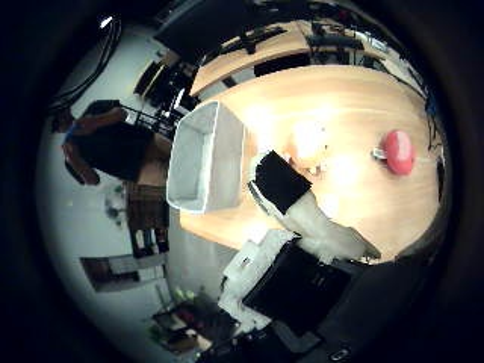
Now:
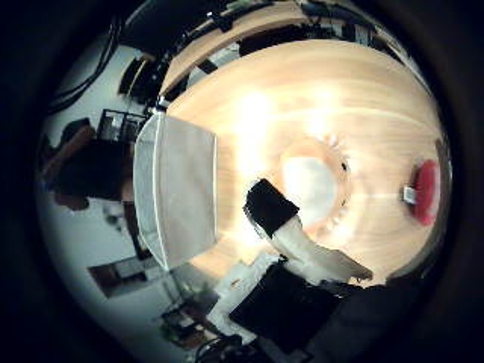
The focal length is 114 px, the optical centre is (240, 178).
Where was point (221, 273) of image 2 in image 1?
[239, 239]
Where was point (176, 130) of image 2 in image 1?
[225, 116]
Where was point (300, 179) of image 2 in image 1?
[301, 133]
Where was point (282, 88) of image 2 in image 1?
[289, 99]
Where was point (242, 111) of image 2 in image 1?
[264, 112]
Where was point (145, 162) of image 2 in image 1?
[183, 141]
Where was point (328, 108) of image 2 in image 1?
[317, 110]
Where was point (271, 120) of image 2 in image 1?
[283, 117]
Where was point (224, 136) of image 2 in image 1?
[251, 127]
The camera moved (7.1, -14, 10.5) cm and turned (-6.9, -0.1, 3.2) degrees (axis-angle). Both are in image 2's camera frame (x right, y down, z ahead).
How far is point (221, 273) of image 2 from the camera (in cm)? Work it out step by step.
In image 1: (239, 239)
Lens distortion: too large to triangulate
Depth: about 30.9 cm
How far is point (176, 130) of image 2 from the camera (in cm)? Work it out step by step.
In image 1: (225, 116)
Lens distortion: too large to triangulate
Depth: about 19.9 cm
